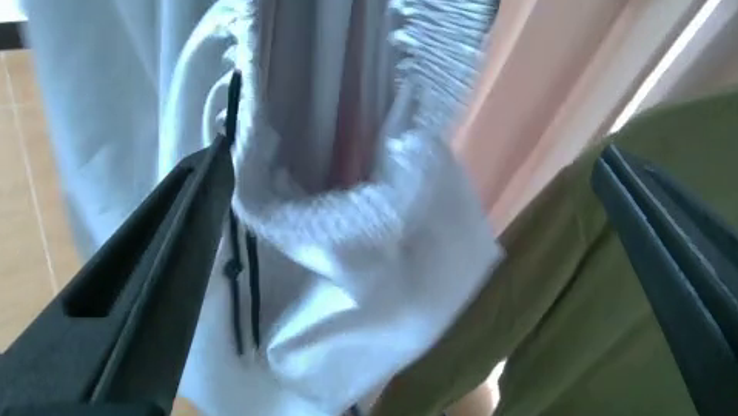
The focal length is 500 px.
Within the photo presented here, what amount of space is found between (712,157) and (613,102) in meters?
0.415

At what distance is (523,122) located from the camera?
0.845 metres

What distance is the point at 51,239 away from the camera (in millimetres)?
1233

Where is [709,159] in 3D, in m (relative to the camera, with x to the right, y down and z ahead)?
(0.228, -0.032, 0.329)

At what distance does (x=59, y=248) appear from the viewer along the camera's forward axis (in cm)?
122.1

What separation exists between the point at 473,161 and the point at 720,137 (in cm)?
66.9

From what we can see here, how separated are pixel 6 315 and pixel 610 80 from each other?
126.0 cm

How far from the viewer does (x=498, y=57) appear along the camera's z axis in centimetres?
83.0

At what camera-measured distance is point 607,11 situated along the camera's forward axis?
0.650m

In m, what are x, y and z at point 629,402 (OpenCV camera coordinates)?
(0.279, 0.208, 0.542)

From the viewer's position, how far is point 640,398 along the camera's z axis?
0.531m

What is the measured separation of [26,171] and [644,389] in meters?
1.476

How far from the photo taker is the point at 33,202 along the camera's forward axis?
1.292m

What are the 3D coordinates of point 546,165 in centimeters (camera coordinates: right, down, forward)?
(30.1, -7.2, 84.6)

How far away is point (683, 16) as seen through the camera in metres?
0.589

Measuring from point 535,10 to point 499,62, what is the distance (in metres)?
0.114

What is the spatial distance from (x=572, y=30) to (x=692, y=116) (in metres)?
0.448

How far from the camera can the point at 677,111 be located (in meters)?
0.311
